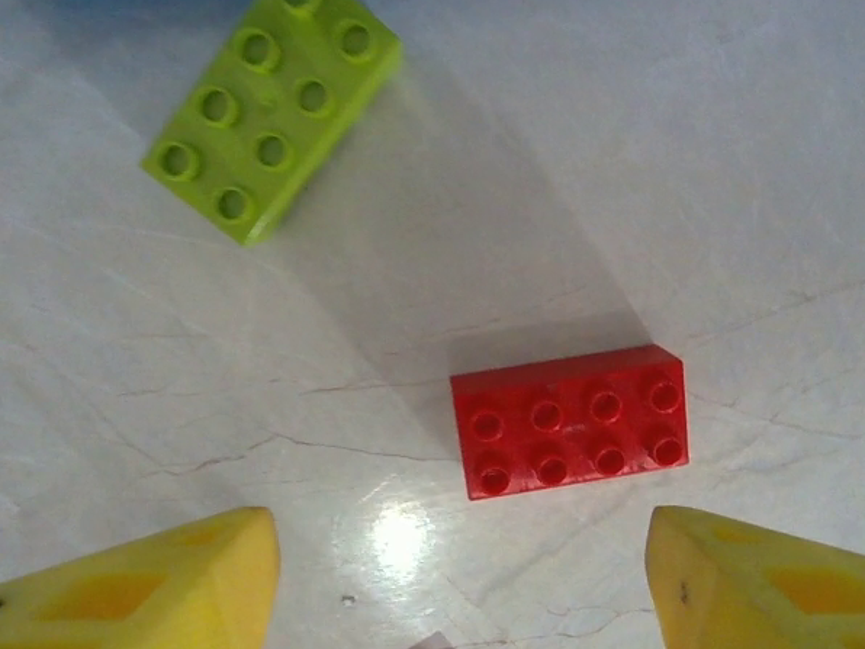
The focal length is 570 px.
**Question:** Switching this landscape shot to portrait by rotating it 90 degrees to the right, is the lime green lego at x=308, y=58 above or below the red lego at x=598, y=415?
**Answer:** above

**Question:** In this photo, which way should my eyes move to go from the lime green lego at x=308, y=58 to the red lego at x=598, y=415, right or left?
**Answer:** right

